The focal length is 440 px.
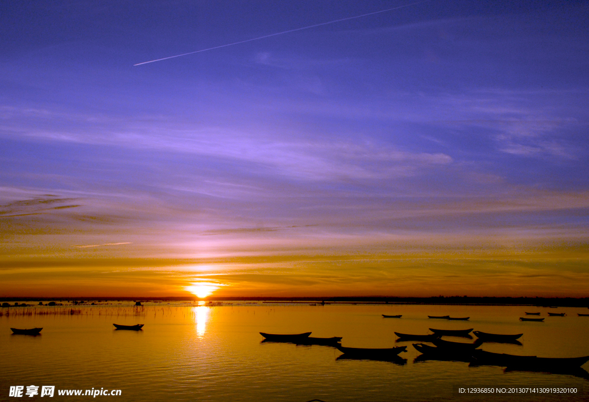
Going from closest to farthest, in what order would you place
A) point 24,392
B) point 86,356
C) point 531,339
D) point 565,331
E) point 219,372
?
point 24,392 → point 219,372 → point 86,356 → point 531,339 → point 565,331

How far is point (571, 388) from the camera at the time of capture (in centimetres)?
2756

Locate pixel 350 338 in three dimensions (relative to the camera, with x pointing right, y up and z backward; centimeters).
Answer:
(657, -1610, -5147)

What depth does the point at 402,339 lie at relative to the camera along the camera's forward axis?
5056 centimetres

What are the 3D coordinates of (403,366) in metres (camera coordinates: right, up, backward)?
(8.43, -12.76, -33.97)

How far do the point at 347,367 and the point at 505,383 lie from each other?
35.5 feet

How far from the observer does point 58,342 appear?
4584 cm

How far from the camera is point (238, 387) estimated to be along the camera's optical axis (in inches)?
1034

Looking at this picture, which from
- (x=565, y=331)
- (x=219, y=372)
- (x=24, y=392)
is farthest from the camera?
(x=565, y=331)

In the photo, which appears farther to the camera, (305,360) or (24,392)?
(305,360)

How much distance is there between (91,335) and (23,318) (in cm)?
3346

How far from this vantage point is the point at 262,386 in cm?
2678

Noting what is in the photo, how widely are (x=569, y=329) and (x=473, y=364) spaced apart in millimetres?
43207

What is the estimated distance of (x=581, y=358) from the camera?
3167cm

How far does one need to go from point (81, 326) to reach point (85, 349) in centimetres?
2742

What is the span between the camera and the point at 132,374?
96.9 ft

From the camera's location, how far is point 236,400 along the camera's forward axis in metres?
23.6

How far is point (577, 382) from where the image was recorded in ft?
95.6

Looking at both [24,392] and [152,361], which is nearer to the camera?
[24,392]

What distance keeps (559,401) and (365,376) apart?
447 inches

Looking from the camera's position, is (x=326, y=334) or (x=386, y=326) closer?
(x=326, y=334)

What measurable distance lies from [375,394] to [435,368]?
10606 millimetres

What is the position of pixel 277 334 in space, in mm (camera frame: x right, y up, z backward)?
(-2048, -16106, -53031)
